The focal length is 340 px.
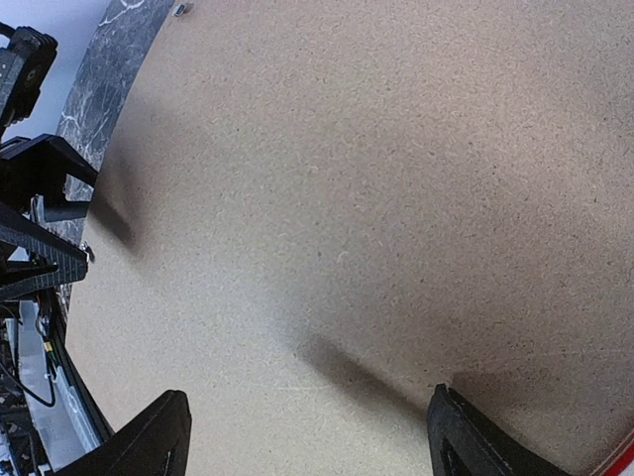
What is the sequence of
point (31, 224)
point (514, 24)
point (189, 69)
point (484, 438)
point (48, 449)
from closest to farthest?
point (484, 438), point (514, 24), point (31, 224), point (189, 69), point (48, 449)

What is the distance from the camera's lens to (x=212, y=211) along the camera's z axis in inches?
6.12

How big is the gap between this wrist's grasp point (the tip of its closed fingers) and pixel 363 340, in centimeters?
3.3

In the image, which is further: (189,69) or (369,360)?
(189,69)

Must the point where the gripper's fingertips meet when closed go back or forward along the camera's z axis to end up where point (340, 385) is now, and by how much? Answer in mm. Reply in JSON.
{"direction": "forward", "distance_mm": 25}

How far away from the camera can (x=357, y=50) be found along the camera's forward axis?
0.122 metres

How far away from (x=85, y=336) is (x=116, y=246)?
9.9 cm

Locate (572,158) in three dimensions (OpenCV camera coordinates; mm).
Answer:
(81, -25, 80)

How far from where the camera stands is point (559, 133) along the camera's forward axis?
0.270 feet

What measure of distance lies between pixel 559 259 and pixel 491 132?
4.5cm

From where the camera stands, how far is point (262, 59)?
0.149 metres

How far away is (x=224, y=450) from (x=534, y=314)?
6.10 inches

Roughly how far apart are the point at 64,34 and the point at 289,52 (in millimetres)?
544

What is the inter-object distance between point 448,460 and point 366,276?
0.067m

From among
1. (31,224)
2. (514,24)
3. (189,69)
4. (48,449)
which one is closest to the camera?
(514,24)

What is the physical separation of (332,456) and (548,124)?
0.475 ft

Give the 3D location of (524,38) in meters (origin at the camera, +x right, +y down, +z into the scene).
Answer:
(0.075, -0.069, 0.087)

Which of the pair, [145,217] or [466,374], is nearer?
[466,374]

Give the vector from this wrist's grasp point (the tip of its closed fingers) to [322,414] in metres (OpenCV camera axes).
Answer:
(0.005, 0.017, 0.028)

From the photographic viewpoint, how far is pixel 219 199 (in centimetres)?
15.5

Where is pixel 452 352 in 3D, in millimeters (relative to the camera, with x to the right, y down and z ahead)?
(46, 37, 98)

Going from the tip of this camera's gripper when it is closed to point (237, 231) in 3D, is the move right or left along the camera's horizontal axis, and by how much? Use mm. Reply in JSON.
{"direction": "left", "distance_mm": 31}

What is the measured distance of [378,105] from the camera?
117 millimetres

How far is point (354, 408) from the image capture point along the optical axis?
0.115 metres

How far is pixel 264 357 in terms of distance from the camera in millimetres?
136

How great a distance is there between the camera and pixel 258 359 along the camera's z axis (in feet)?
0.451
